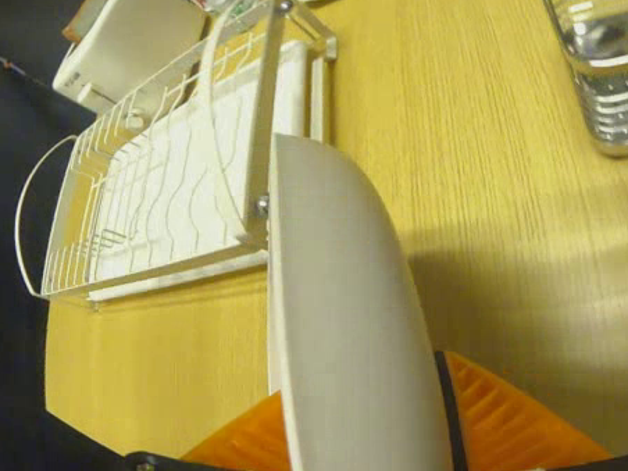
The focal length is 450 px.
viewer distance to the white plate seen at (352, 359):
8.6cm.
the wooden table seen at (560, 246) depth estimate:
21.9cm.
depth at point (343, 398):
8.1cm.
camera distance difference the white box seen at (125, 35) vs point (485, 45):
18.7cm.
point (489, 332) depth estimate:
23.1cm.
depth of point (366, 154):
33.0cm.
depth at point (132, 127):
55.4cm.
